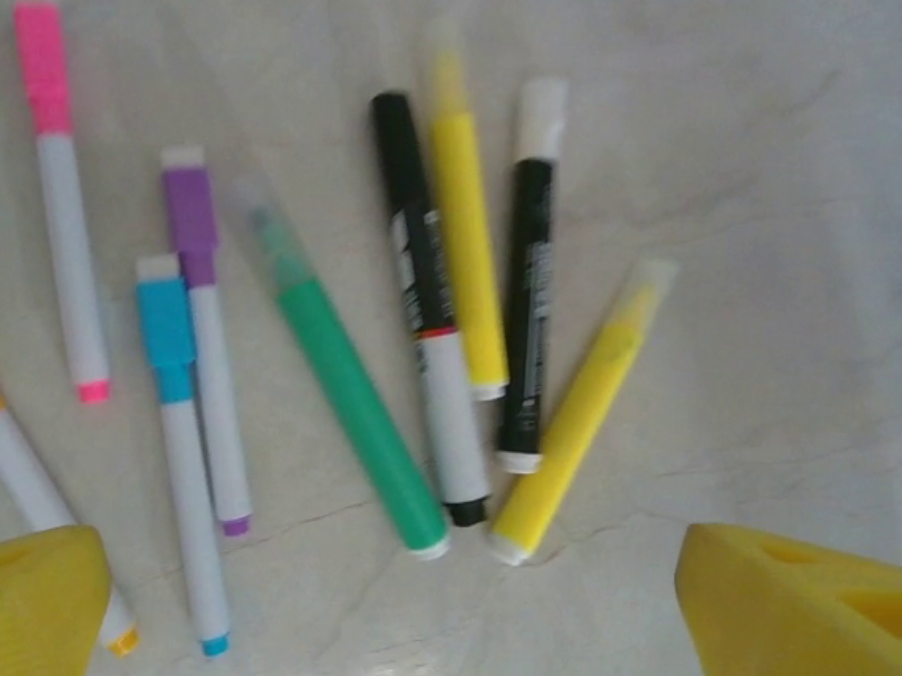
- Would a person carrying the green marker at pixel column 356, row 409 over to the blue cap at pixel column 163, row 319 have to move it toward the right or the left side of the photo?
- left
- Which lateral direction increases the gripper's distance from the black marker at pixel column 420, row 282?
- left
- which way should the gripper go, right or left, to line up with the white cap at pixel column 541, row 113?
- right
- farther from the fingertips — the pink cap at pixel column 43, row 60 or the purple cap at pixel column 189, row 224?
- the pink cap
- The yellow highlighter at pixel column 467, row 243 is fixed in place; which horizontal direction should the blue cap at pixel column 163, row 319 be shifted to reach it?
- right
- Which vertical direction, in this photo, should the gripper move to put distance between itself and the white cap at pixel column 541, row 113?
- down
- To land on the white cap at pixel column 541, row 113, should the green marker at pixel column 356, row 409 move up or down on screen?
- up
